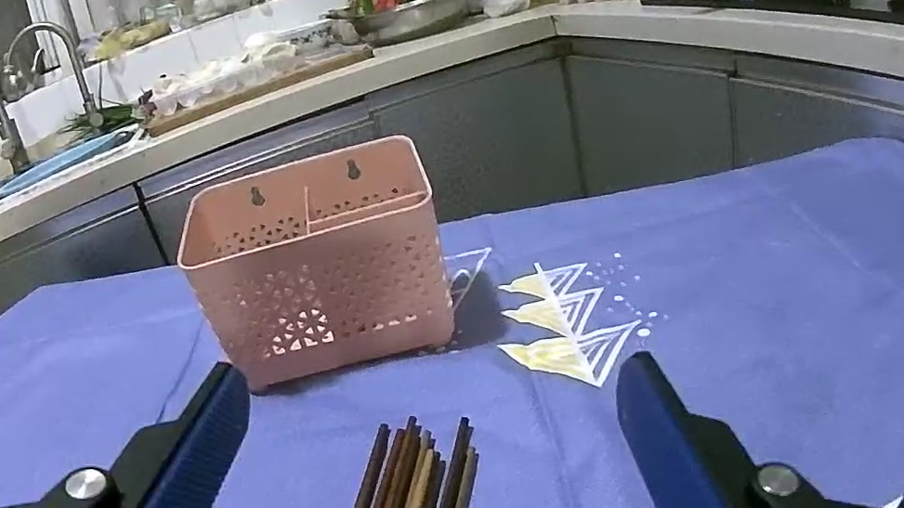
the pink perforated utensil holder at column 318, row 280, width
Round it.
I'd put it at 16 cm.
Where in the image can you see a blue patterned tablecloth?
column 753, row 293
